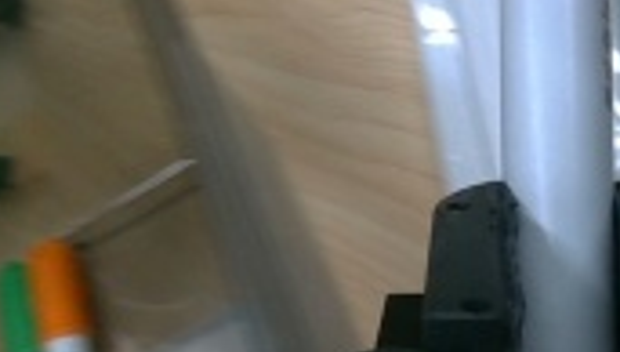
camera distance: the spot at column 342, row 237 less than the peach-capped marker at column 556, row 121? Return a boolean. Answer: False
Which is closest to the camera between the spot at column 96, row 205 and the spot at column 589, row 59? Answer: The spot at column 589, row 59
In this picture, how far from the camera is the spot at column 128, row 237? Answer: Roughly 36.0 centimeters
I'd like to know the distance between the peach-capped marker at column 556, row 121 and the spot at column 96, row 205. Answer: Roughly 31.1 centimeters
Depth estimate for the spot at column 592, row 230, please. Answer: Roughly 8.8 centimeters
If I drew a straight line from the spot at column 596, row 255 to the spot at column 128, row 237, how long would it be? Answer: Roughly 29.2 centimeters
